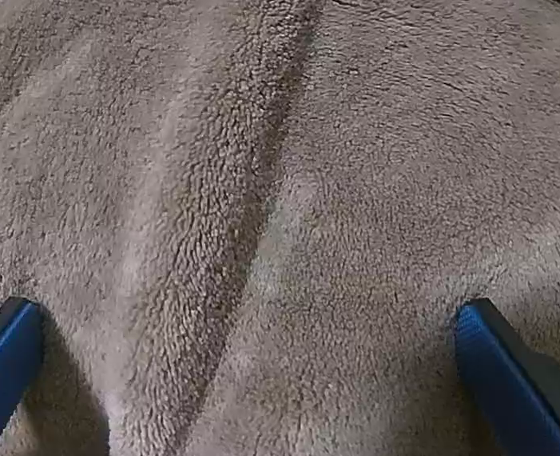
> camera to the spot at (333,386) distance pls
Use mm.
114 mm
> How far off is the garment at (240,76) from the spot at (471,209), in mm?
71 mm
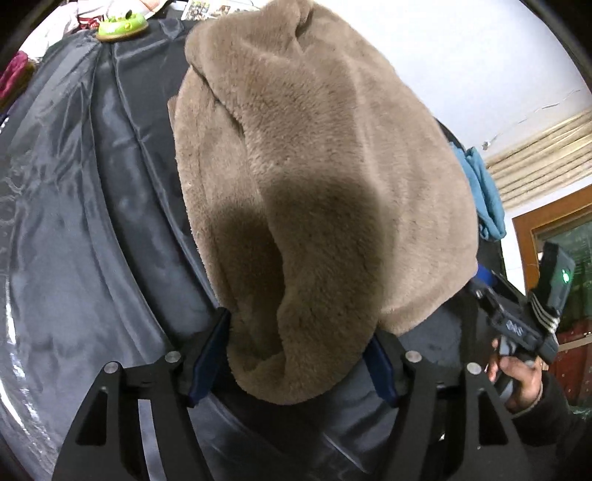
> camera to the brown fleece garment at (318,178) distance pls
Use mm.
78 mm
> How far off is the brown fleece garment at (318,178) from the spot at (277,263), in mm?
45 mm
